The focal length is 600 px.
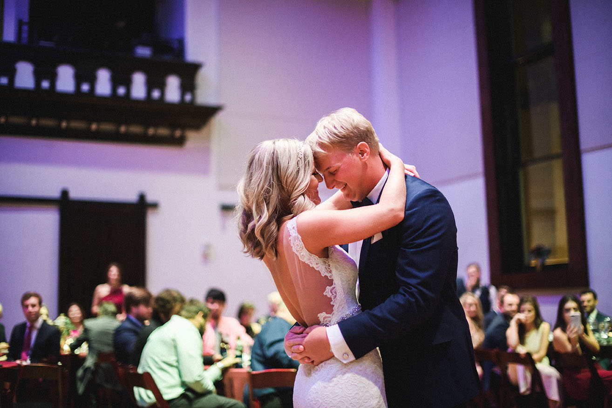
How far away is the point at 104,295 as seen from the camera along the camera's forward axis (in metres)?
8.34

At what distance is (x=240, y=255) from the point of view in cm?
988

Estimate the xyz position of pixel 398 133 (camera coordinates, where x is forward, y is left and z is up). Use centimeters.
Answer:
(1098, -169, 128)

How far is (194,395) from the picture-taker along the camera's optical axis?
13.6 feet

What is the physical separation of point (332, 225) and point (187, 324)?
2585 mm

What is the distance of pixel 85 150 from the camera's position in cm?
917

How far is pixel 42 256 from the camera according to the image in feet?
28.7

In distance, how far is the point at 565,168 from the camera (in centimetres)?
760

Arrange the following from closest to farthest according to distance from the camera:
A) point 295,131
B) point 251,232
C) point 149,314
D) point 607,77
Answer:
point 251,232 → point 149,314 → point 607,77 → point 295,131

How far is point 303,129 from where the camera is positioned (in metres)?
10.5

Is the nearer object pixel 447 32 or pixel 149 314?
pixel 149 314

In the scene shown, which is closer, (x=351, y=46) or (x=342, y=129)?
(x=342, y=129)

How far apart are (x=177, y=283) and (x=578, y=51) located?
21.5ft

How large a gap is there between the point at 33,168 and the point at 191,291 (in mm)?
2969

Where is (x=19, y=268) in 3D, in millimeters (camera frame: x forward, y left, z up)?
(8594, 4110, -925)

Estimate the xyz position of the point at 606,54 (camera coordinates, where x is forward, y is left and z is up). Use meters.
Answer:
(7.24, -3.63, 1.81)

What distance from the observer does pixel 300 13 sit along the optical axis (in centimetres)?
1087

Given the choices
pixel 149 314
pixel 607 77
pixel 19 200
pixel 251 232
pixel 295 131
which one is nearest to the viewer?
pixel 251 232

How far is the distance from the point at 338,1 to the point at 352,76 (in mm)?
1450

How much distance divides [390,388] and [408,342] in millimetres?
174

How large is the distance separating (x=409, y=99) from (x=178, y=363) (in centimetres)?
774

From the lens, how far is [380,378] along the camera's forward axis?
1.97 m
